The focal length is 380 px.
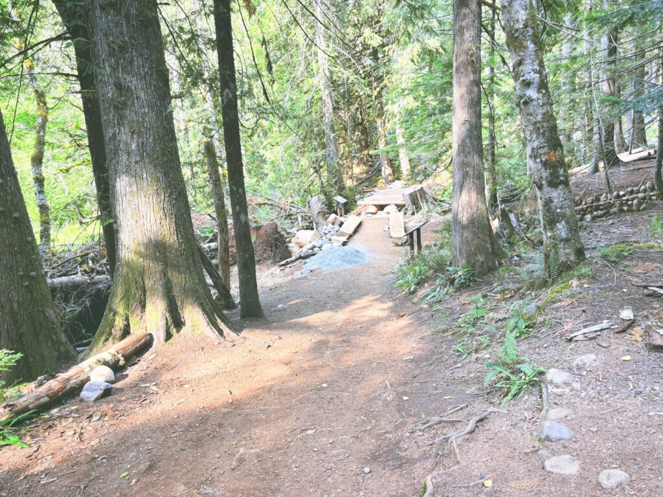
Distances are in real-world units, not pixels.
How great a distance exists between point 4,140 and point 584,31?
12.0 meters

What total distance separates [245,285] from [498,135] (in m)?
10.7

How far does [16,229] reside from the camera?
16.6 ft

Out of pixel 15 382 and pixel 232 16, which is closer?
pixel 15 382

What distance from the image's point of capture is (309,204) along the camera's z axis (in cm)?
1950

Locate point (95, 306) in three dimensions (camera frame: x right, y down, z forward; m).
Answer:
(-6.47, 1.59, 10.44)

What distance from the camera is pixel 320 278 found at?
1247cm

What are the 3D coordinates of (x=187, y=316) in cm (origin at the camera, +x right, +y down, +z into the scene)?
(-223, 106, 590)

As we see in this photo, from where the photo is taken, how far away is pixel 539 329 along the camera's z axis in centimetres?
428

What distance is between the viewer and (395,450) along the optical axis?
323cm

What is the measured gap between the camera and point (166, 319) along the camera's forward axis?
224 inches

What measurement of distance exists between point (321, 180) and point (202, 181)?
652cm

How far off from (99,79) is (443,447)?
6.54m

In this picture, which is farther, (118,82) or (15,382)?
(118,82)

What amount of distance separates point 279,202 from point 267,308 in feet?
35.5

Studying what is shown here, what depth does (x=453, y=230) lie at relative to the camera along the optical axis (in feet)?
26.1

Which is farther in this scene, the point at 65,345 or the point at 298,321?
the point at 298,321

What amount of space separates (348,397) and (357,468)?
1395 millimetres

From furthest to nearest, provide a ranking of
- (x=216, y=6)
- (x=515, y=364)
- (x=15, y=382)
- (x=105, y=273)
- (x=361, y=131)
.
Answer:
(x=361, y=131), (x=105, y=273), (x=216, y=6), (x=15, y=382), (x=515, y=364)

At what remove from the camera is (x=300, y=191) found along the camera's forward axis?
20234mm

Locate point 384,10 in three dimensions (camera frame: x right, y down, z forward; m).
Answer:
(2.30, -10.42, 16.61)

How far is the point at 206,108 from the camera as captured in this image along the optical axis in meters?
10.8

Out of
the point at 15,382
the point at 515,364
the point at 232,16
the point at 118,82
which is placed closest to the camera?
the point at 515,364
